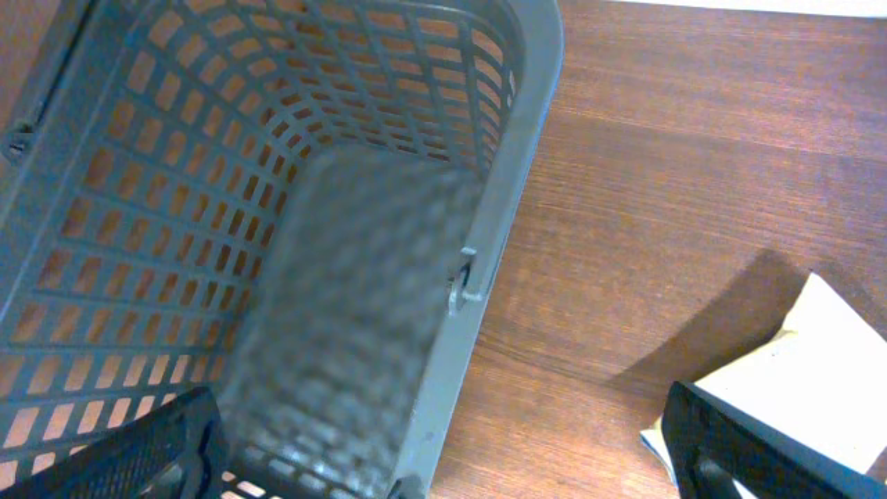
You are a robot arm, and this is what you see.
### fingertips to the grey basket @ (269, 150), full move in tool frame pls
left: 18 centimeters, down: 4 centimeters, forward: 38 centimeters

